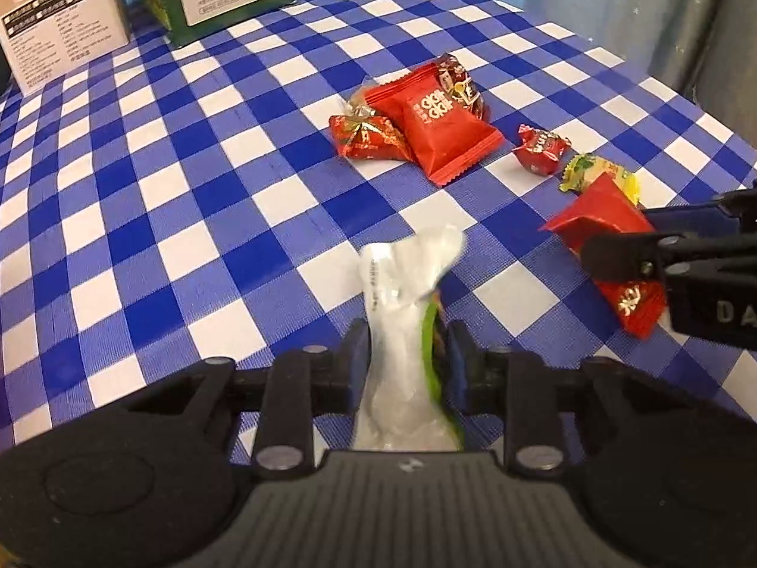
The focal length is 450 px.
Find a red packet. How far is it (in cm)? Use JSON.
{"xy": [446, 137], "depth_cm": 22.8}
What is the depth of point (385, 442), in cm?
12.2
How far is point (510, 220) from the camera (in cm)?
21.4
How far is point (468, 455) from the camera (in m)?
0.061
